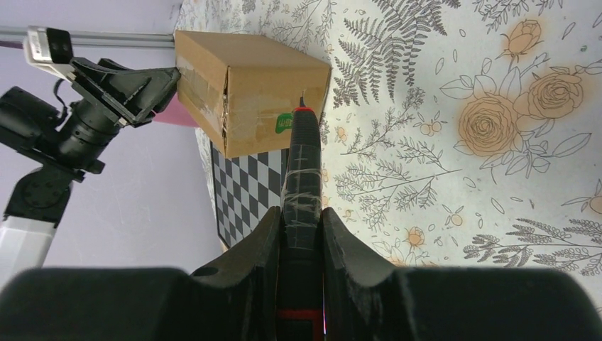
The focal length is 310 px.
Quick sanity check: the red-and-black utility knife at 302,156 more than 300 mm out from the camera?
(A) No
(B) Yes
(A)
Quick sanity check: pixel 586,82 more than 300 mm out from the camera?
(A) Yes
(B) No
(B)
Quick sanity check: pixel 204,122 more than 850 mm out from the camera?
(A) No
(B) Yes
(A)
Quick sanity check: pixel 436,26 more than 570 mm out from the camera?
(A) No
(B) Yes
(A)
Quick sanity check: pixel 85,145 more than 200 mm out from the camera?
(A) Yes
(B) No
(A)
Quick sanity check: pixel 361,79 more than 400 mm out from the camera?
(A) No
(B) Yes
(A)
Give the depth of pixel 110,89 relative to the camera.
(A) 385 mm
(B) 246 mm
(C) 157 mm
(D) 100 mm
(A)
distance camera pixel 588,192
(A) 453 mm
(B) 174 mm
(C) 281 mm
(B)
